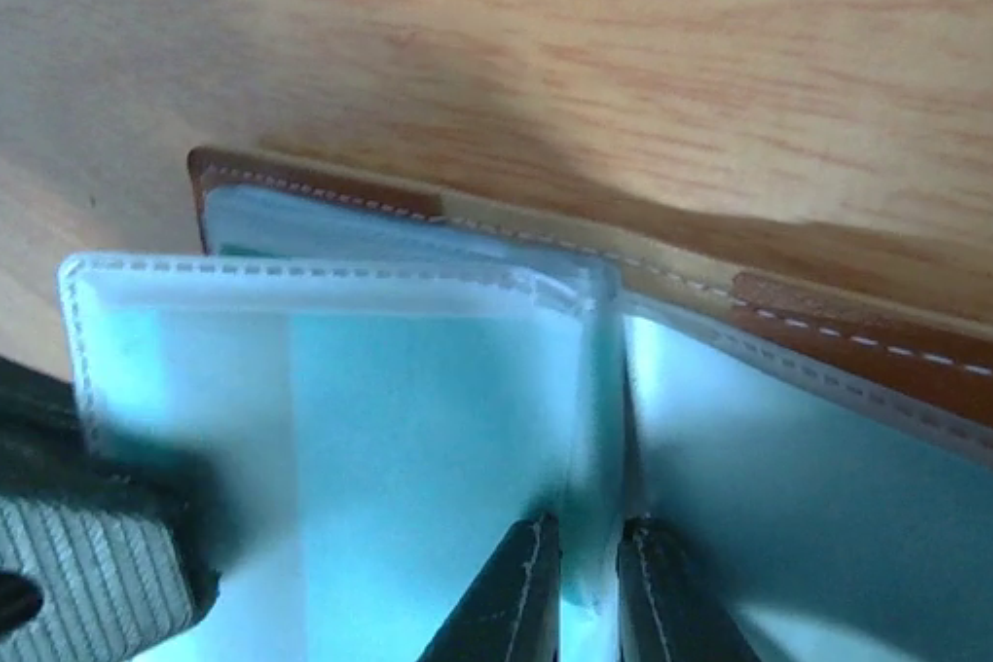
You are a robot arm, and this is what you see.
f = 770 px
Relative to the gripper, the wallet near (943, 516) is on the right.
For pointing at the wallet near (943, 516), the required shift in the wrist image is up.
